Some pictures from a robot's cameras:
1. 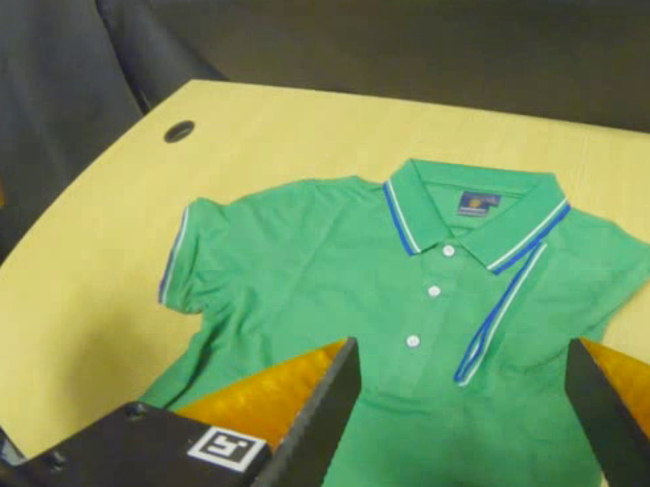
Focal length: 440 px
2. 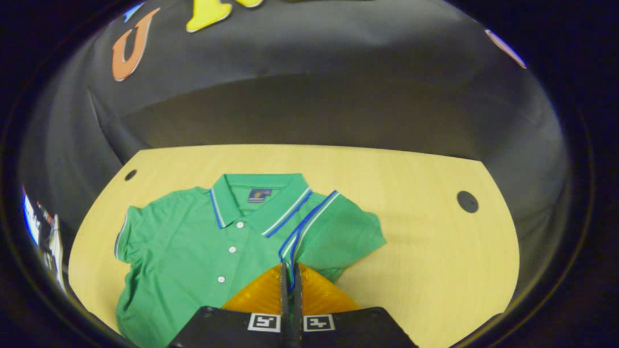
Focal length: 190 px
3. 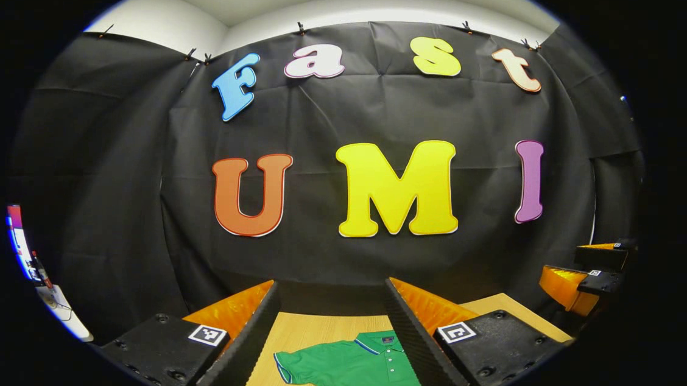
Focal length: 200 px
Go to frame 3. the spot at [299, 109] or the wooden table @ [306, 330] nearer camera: wooden table @ [306, 330]
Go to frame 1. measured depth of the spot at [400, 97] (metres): 0.511
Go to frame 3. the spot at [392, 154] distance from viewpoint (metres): 0.455
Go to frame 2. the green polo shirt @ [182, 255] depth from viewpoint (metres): 0.192
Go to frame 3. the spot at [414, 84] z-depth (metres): 0.443
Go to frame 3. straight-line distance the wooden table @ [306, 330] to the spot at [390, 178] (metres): 0.492
